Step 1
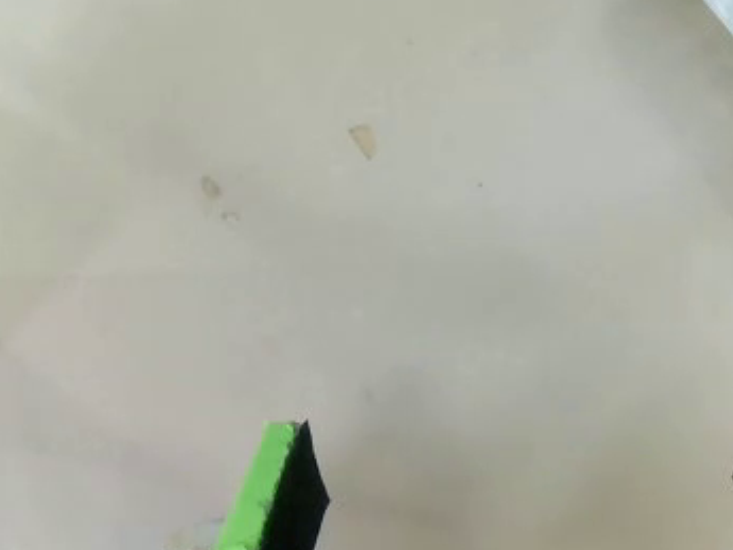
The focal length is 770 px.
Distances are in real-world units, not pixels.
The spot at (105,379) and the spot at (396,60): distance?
approximately 16.6 cm
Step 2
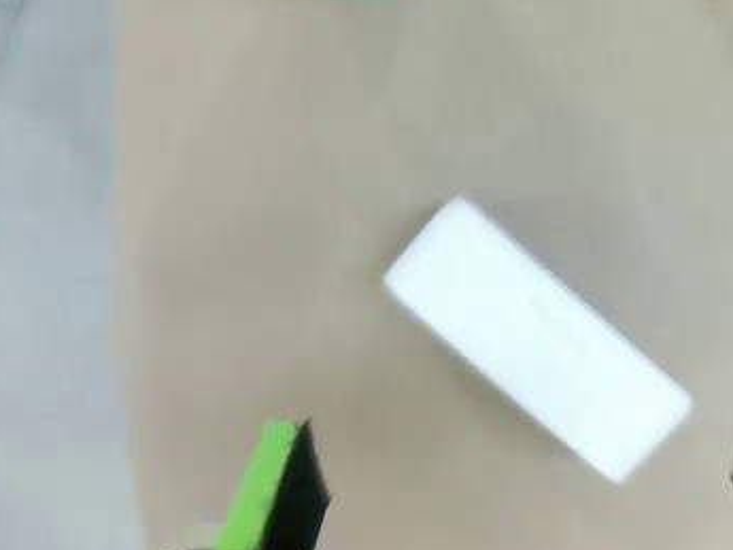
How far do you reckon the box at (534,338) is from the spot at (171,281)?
approximately 19.6 cm
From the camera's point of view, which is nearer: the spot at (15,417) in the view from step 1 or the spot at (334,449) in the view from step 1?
the spot at (334,449) in the view from step 1
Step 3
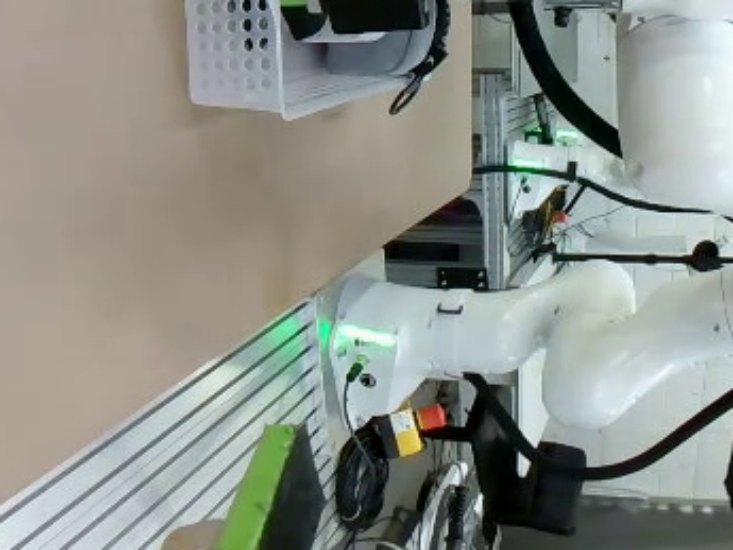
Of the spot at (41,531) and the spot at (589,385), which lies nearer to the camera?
the spot at (41,531)
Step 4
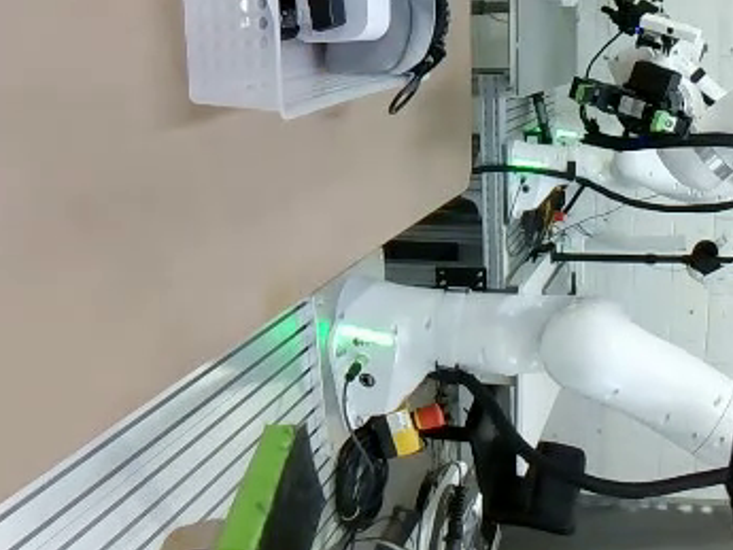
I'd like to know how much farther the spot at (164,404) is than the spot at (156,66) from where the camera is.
approximately 26.4 cm
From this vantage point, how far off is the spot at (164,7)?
approximately 44.8 cm
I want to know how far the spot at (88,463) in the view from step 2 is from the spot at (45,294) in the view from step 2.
approximately 31.0 cm
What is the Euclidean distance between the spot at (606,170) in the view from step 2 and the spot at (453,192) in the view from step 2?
approximately 7.7 cm
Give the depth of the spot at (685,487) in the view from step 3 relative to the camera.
approximately 379.6 cm
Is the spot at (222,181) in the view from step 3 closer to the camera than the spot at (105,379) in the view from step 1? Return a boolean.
false
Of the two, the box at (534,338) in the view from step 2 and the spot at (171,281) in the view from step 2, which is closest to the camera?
the box at (534,338) in the view from step 2
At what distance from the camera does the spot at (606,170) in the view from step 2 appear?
approximately 36.7 cm
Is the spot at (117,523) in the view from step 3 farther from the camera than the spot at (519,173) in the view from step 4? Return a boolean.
false
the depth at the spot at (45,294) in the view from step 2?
approximately 131.7 cm
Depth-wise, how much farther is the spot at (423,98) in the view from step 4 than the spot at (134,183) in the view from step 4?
approximately 45.5 cm
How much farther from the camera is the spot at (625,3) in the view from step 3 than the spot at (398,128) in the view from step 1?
16.8 cm
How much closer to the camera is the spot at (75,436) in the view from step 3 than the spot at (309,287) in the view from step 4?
25.8 cm
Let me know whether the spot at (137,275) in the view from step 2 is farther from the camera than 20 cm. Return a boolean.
true
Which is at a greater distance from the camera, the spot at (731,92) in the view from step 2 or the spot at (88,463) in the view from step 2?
the spot at (88,463) in the view from step 2
